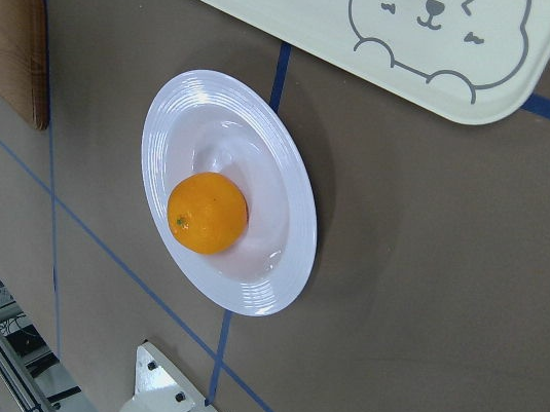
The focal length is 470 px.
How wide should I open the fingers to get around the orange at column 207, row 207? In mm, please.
71

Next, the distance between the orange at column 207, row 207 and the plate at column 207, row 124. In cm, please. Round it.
8

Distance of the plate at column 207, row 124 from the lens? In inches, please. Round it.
17

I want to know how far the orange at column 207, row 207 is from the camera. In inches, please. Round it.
16

